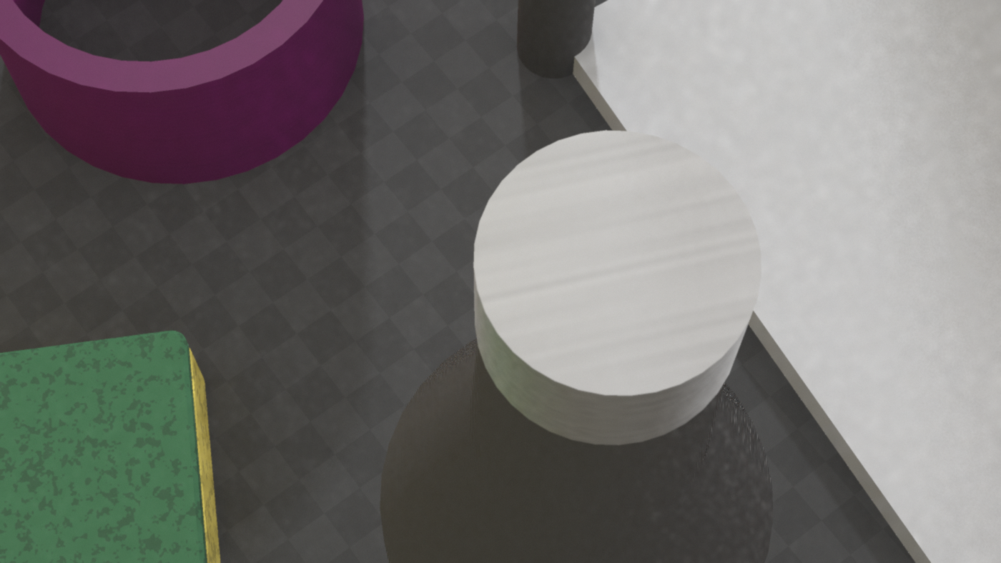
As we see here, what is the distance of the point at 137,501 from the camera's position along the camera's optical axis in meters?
0.381

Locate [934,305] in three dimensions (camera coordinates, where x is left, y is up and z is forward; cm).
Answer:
(-10.3, -0.6, 42.2)

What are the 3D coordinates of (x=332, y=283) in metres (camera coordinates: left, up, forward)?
(0.041, 0.000, 0.433)

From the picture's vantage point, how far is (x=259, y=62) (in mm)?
403

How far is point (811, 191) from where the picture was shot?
0.434m

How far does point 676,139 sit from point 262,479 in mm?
130

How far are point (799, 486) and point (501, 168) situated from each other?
0.353 ft

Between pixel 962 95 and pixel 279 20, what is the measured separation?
6.71 inches

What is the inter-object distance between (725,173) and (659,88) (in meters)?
0.028

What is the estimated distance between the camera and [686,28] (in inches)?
17.74

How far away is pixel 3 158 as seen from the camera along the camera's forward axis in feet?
1.462

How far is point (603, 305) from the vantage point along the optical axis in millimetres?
183

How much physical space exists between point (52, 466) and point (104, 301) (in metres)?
0.059

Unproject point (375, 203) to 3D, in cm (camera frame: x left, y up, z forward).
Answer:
(3.1, 1.9, 44.2)

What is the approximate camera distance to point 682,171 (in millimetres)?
189

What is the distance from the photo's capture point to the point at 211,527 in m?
0.397

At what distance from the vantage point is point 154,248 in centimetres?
43.7

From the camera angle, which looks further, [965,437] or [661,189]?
[965,437]

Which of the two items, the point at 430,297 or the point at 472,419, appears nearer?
the point at 472,419

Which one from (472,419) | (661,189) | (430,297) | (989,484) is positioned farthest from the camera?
(430,297)

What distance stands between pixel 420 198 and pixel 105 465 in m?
0.106

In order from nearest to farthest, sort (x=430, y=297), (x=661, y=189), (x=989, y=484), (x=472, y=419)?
1. (x=661, y=189)
2. (x=472, y=419)
3. (x=989, y=484)
4. (x=430, y=297)

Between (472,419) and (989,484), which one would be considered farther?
(989,484)
